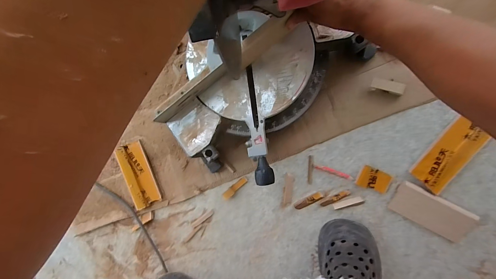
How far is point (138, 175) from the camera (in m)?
0.592
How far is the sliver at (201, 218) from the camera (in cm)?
59.3
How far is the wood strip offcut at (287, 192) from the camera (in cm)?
55.7
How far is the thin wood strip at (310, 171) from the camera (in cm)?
54.9
